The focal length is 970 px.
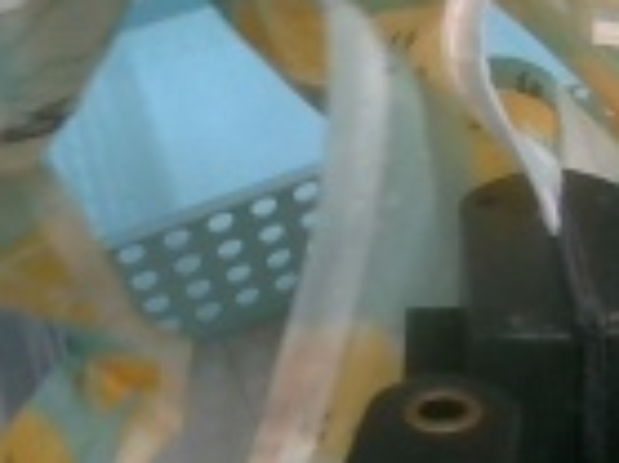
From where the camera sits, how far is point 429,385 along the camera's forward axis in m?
0.075

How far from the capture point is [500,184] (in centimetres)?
12.9

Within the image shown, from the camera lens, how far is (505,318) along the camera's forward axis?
0.082 m

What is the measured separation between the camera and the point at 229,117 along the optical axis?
45.0cm

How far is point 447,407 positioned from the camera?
73mm

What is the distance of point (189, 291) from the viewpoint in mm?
348

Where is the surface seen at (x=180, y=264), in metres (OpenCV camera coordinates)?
(-0.041, 0.011, 0.332)

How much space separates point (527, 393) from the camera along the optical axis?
0.080 metres

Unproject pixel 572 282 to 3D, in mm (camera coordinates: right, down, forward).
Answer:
(24, 5, 87)

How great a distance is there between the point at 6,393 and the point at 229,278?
0.327 ft

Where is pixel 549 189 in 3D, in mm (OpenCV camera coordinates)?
(29, -5, 114)

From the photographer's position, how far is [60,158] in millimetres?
453

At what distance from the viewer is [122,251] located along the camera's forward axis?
0.314 metres
